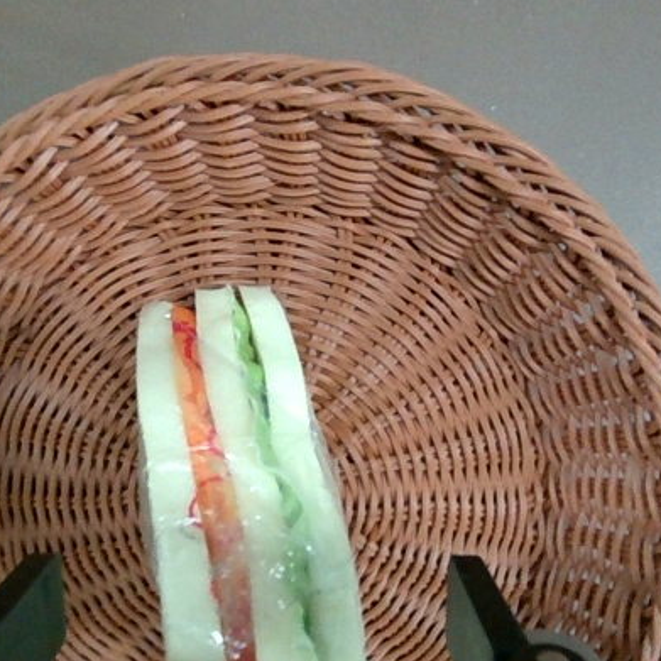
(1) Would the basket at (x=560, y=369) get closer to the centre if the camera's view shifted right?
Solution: yes
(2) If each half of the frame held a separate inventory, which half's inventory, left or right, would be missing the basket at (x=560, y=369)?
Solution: left
